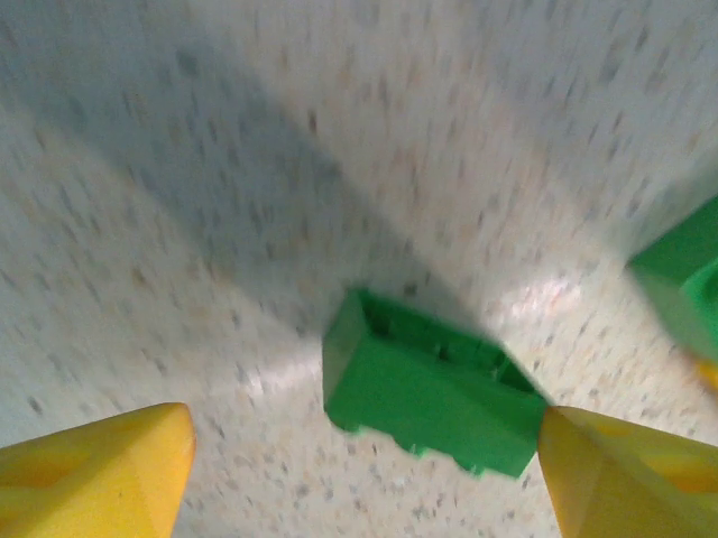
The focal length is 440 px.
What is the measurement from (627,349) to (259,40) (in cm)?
12.8

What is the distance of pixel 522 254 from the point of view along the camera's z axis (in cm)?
11.5

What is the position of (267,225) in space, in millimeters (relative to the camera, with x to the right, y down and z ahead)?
(-22, -10, 107)

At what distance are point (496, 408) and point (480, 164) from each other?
57mm

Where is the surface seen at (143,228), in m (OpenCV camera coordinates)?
(-0.052, -0.010, 0.104)

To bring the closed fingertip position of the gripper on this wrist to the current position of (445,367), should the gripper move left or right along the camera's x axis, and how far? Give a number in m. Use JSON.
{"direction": "right", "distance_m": 0.017}

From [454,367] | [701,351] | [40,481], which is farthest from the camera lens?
[701,351]

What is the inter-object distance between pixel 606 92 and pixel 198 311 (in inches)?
4.51

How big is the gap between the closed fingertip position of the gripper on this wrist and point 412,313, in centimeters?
3.3

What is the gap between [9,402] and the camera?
114mm

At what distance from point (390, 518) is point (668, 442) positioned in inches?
3.64

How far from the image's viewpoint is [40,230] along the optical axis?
10.2cm

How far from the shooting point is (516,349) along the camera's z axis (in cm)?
12.3

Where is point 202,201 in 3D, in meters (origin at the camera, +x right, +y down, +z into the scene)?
(-0.037, -0.016, 0.103)

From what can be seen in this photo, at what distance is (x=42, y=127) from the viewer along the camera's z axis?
9.6 centimetres

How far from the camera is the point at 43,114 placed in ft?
0.312

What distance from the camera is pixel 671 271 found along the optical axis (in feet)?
0.354

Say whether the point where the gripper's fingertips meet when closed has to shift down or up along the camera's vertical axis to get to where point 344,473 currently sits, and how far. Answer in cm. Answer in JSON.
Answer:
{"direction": "down", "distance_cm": 2.7}

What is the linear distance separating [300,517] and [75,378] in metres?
0.077

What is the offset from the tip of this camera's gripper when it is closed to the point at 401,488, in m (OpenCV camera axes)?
(0.012, 0.034, 0.041)

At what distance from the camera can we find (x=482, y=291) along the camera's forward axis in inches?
4.61

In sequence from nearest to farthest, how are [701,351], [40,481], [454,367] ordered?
[40,481] < [454,367] < [701,351]

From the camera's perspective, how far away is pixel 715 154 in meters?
0.112

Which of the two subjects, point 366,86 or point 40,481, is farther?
point 366,86

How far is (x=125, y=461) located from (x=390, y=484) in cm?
8.8

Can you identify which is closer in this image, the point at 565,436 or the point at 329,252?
the point at 565,436
